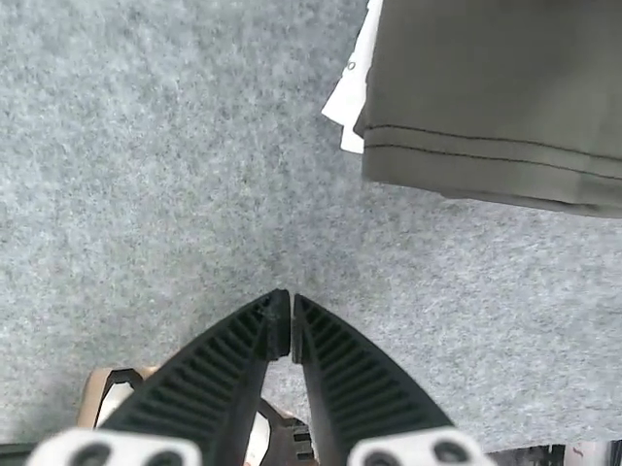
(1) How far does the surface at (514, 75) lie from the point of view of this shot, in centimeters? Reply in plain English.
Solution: The surface at (514, 75) lies at roughly 15.2 centimeters from the camera.
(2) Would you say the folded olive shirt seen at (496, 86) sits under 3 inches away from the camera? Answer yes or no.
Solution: No.
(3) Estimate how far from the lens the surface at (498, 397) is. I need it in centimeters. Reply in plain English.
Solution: The camera is separated from the surface at (498, 397) by 26.7 centimeters.
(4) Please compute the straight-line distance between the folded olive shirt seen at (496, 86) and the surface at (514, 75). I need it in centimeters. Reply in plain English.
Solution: The segment joining the folded olive shirt seen at (496, 86) and the surface at (514, 75) has a length of 0.8 centimeters.
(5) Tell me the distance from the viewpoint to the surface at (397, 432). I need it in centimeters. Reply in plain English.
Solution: From the lens, the surface at (397, 432) is about 8.1 centimeters away.
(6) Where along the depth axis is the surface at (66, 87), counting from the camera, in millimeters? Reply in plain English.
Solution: In this image, the depth of the surface at (66, 87) is roughly 196 millimeters.
